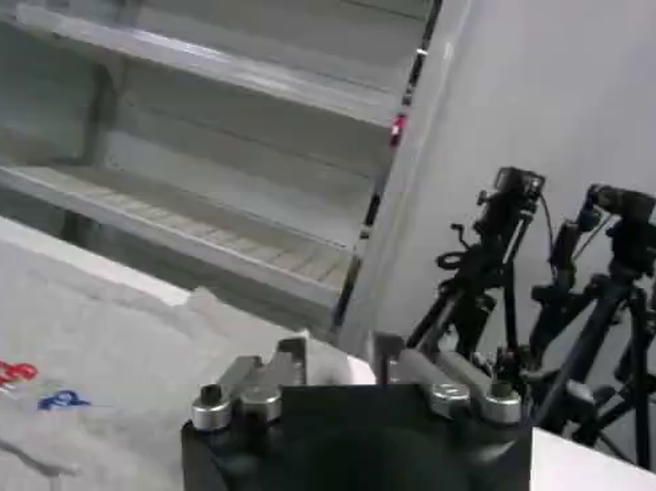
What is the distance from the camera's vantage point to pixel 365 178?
115.8 centimetres

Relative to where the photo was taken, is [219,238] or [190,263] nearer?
[219,238]

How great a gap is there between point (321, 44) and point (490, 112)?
0.506 meters

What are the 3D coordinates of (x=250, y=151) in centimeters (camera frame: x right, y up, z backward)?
(-21.7, 26.4, -122.9)

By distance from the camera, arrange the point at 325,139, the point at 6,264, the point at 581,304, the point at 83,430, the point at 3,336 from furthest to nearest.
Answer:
the point at 325,139 > the point at 581,304 > the point at 6,264 > the point at 3,336 > the point at 83,430

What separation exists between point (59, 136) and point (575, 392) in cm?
145.3

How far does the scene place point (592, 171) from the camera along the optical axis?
47.73 inches

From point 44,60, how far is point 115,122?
0.265m

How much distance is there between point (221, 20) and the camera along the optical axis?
1.181m

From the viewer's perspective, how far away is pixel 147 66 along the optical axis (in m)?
1.265

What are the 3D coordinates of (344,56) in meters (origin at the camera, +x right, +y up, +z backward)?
(0.041, 0.481, -1.114)

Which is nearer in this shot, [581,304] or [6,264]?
[6,264]

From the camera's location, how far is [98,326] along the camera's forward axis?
0.385m

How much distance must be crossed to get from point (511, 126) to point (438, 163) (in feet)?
0.721

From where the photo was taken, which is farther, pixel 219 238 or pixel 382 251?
pixel 382 251

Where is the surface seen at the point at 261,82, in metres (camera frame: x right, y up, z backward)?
(-0.126, 0.308, -0.825)

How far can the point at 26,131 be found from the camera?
3.624ft

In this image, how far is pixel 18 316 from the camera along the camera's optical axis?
361 millimetres

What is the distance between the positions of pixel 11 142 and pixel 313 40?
31.46 inches

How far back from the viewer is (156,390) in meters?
0.323

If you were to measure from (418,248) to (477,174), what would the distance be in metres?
0.271

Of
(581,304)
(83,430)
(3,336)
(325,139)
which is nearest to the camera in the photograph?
(83,430)

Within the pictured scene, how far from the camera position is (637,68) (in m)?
1.149
